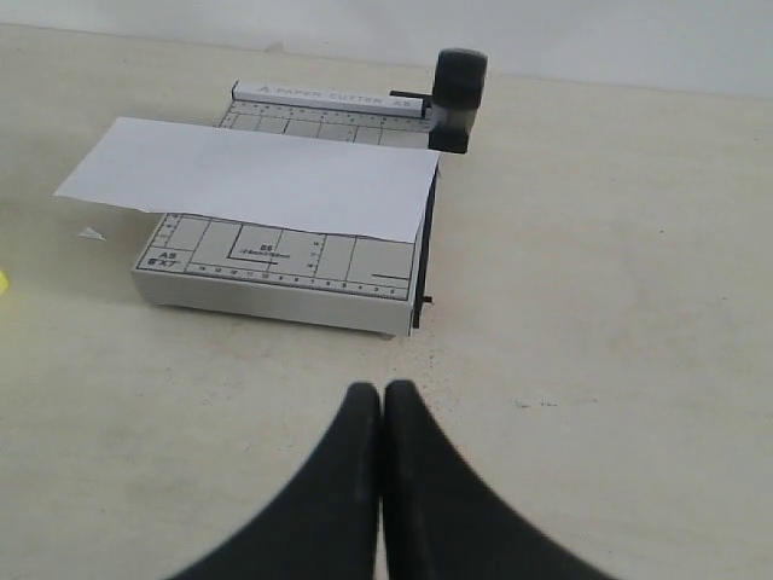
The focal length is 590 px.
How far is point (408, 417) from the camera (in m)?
0.099
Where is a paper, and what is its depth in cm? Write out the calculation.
Location: (320, 186)
Edges: (83, 160), (427, 197)
Apparent size = √((427 − 83)² + (197 − 160)²) = 346 px
True size ≈ 25.7 cm
Distance = focal length × true size ÷ apparent size = 590 × 25.7 ÷ 346 = 43.8 cm
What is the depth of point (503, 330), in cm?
39.4
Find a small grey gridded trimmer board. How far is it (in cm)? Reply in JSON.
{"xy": [199, 262], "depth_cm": 37.9}
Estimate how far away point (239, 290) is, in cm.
37.3
